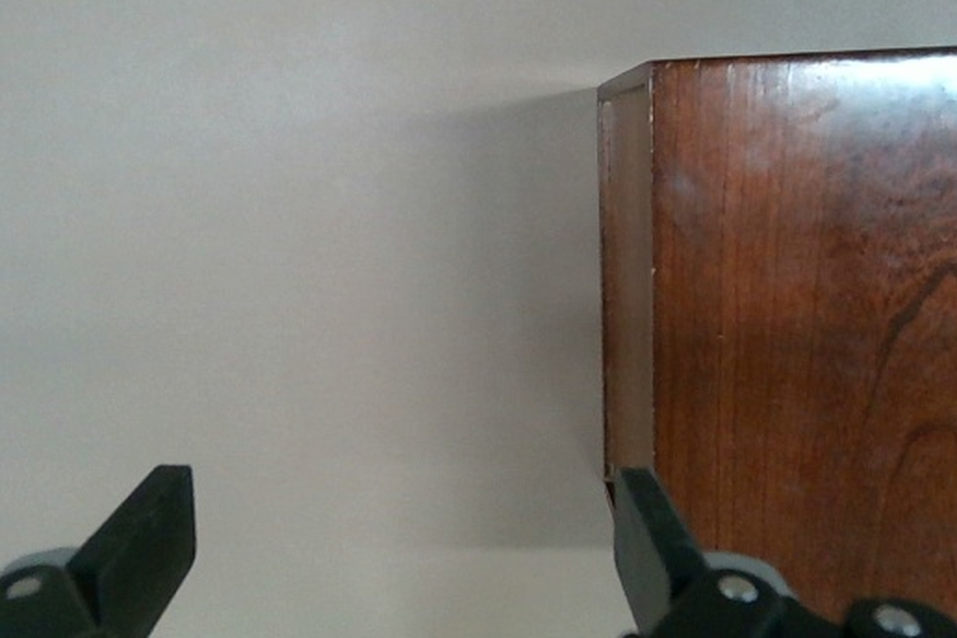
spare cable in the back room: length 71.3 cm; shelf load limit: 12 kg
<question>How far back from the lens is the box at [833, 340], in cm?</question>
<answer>About 39.2 cm</answer>
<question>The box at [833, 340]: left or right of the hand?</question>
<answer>Right</answer>
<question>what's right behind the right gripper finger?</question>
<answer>the glossy brown wooden piece</answer>
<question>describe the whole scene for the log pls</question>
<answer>A glossy reddish-brown wooden piece with a boxy shape fills the right side, against a plain pale surface with a soft shadow on it. Two dark gripper fingers come in from the bottom left and bottom right. There's nothing between them.</answer>
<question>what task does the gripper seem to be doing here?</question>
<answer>unclear, jaws are open and holding nothing</answer>
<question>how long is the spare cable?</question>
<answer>71.3 cm</answer>
